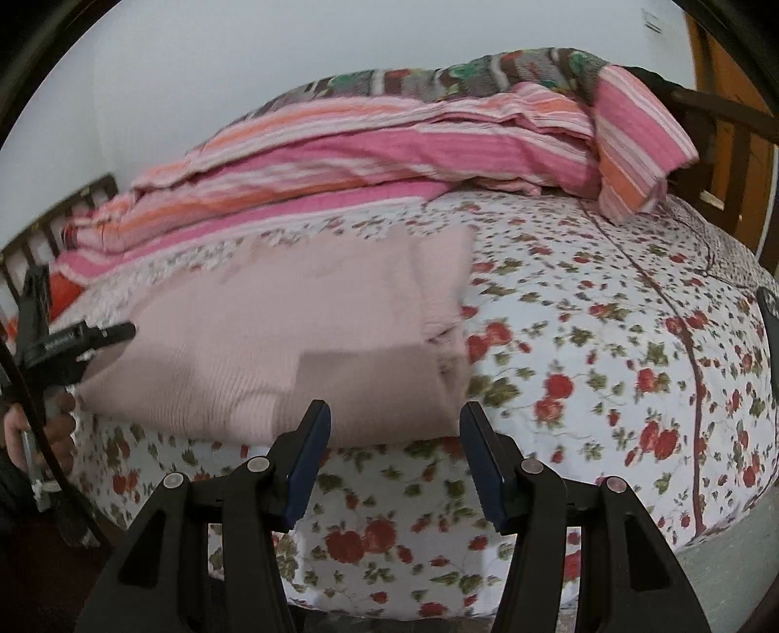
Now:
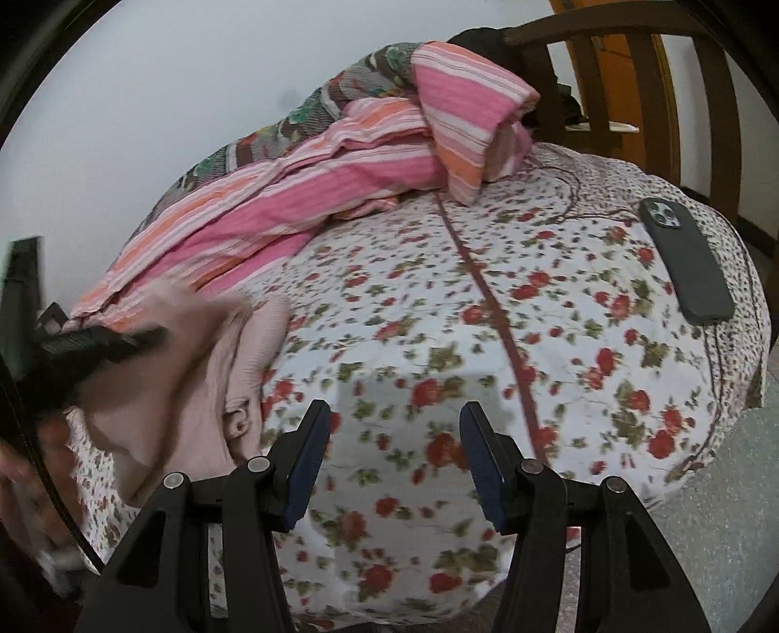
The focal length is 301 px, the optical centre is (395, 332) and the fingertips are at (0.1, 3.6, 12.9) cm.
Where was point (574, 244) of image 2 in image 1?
[719, 300]
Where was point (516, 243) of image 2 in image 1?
[676, 278]
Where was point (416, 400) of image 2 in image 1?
[640, 384]
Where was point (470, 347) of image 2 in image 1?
[671, 352]
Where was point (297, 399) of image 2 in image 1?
[521, 348]
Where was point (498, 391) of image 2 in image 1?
[687, 397]
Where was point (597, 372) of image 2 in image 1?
[731, 405]
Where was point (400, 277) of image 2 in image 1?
[589, 265]
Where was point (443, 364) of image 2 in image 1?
[657, 359]
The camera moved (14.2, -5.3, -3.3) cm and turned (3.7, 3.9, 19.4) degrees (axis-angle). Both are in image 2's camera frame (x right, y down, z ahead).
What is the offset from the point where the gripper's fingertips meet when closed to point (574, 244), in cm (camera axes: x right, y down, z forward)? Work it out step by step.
In image 1: (719, 300)
Lens distortion: too large to triangulate
Estimated depth ≈ 23.7 cm
Right of the camera ≈ 16.8 cm
Down from the camera ≈ -8.2 cm
Offset = (right, down, depth) - fingertips = (16.8, -8.2, 23.7) - (0.1, 3.6, 12.9) = (16.7, -11.8, 10.8) cm
Between the fingers? no
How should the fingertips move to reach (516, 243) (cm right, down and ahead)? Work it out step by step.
In image 1: (676, 278)
Lens distortion: too large to triangulate
Estimated depth ≈ 28.1 cm
Right of the camera ≈ 12.4 cm
Down from the camera ≈ -9.0 cm
Offset = (right, down, depth) - fingertips = (12.4, -9.0, 28.1) - (0.1, 3.6, 12.9) = (12.3, -12.6, 15.2) cm
Between the fingers? no
